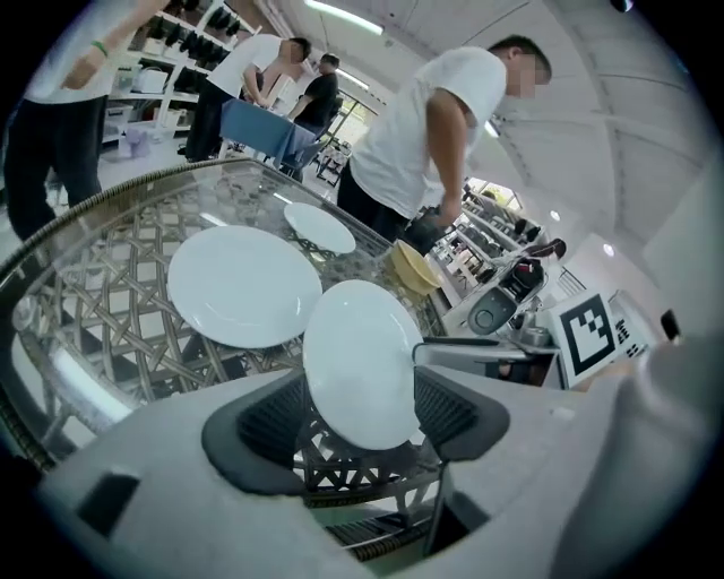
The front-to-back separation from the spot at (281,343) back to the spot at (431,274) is 0.317 m.
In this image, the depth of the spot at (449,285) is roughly 3.164 m.
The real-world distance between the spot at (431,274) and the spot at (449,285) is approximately 3.123 m.
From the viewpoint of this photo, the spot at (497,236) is 2.364 m away.
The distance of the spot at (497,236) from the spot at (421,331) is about 3.105 m.
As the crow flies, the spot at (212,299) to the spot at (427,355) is 0.203 m.
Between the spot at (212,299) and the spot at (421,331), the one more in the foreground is the spot at (212,299).
